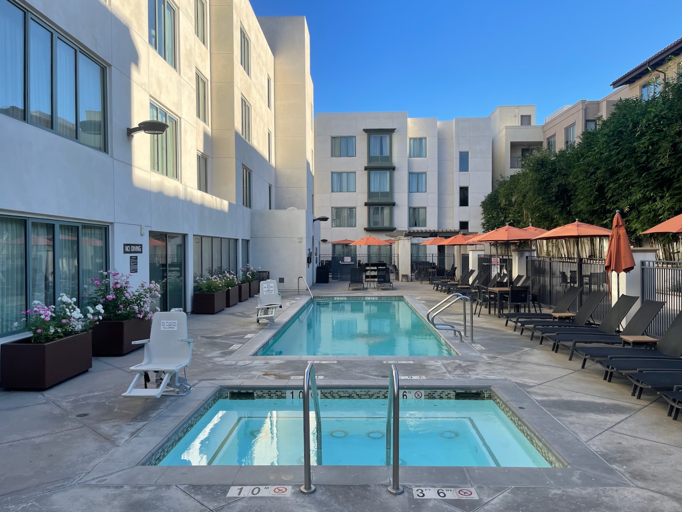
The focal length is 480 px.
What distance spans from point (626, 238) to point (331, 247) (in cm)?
3085

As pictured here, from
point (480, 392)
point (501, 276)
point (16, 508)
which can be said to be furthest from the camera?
point (501, 276)

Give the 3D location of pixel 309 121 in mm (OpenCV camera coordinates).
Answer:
(-1915, -8275, 29625)

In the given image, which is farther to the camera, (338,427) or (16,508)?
(338,427)

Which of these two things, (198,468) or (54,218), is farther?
(54,218)

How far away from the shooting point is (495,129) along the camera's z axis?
137 feet

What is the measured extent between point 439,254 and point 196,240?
1026 inches

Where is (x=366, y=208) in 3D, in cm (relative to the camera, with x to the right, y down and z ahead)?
(203, -385, 3884)

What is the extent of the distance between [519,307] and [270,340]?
24.7ft

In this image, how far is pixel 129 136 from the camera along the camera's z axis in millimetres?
9969

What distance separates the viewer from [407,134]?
38.4 m

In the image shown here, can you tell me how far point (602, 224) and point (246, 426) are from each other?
16.5m

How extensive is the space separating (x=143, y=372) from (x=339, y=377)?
8.67ft

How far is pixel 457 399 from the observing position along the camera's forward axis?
6.32 m

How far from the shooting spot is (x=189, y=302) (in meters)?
13.8

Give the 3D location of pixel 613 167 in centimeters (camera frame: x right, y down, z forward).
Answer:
(890, -288, 1573)

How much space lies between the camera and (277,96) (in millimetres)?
26516

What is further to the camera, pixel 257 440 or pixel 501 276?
pixel 501 276

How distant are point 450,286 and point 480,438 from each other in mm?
13906

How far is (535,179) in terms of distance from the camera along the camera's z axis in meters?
23.2

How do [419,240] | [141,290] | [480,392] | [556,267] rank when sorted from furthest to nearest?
[419,240]
[556,267]
[141,290]
[480,392]

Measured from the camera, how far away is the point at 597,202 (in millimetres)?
17547

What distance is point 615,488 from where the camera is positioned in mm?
3635
